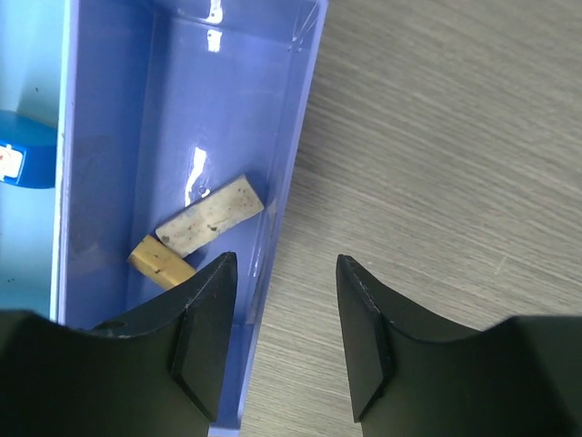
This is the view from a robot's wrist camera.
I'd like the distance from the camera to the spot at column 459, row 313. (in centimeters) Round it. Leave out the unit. 22
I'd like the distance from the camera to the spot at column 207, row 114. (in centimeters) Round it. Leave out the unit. 18
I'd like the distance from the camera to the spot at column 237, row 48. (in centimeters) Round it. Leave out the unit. 17
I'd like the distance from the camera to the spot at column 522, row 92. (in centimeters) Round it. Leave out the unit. 19
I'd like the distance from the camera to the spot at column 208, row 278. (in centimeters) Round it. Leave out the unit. 11
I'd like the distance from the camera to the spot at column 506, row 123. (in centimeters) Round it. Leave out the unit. 19
